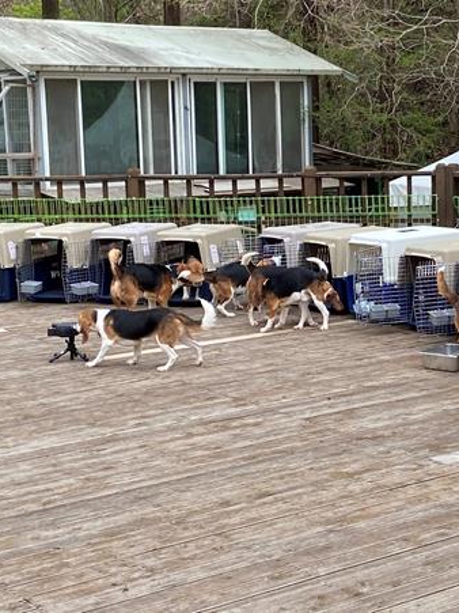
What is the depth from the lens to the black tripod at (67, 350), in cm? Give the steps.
Edges: (48, 360), (88, 358)
Real size across the line of sight ≈ 29.7 cm
Size in the image = √((88 - 48)² + (360 - 358)²) = 40 px
Focal length ≈ 1110 px
Depth = focal length · real size / size in the image = 1110 · 29.7 / 40 = 824.2 cm
